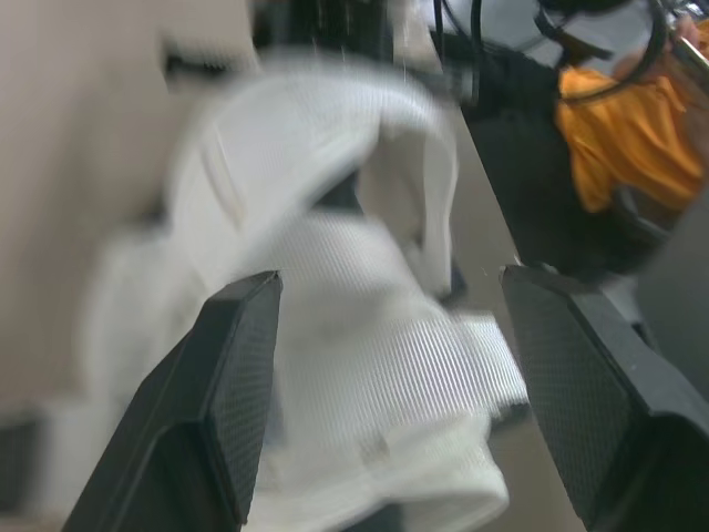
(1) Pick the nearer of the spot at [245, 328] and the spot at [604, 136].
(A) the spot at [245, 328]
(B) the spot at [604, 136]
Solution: A
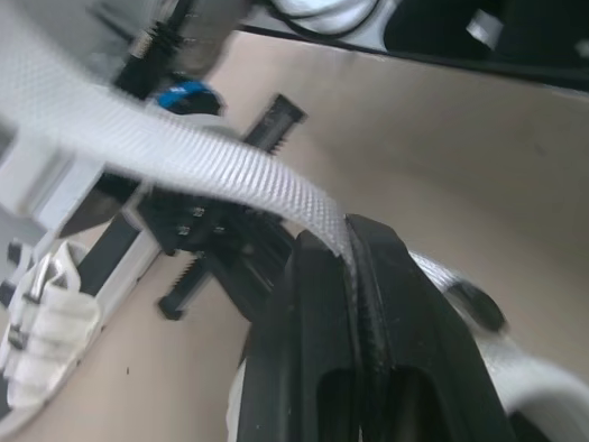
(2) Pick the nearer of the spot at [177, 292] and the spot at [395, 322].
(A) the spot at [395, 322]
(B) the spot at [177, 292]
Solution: A
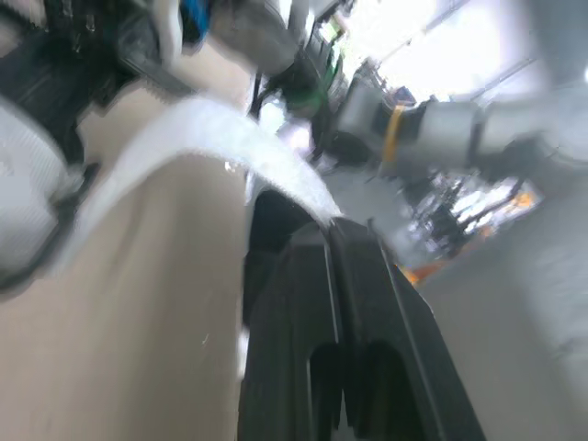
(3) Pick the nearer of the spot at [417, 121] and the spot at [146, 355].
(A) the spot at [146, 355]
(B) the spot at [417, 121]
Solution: A
